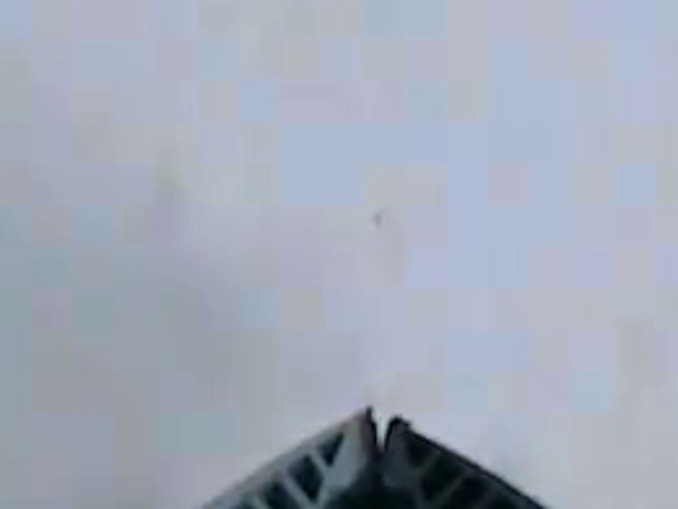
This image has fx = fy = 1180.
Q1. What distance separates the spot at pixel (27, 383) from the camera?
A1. 14.1 cm

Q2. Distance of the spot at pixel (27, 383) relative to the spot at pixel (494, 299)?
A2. 5.6 cm

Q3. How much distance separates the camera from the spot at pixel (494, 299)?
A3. 14.5 cm

